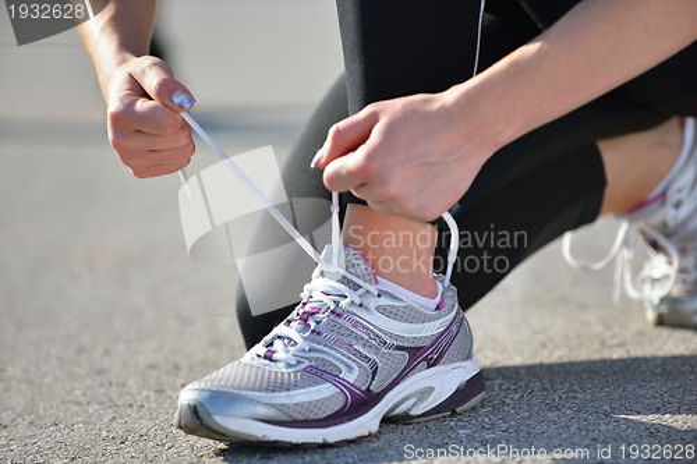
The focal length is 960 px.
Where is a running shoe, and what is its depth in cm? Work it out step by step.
Pixel: (339, 367)
Edge pixels: (177, 414), (470, 330)
Size in pixels = sqrt((470 - 177)^2 + (414 - 330)^2) = 305 px
True size ≈ 24.5 cm
Distance from the camera = focal length * true size / size in pixels = 960 * 24.5 / 305 = 77.1 cm
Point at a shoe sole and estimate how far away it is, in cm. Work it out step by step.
Pixel: (392, 408)
Edge pixels: (174, 425), (484, 389)
Size in pixels = sqrt((484 - 174)^2 + (425 - 389)^2) = 312 px
True size ≈ 25.5 cm
Distance from the camera = focal length * true size / size in pixels = 960 * 25.5 / 312 = 78.5 cm
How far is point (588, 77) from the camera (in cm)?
69.4
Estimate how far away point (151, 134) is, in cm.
76.2
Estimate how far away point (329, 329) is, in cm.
77.3
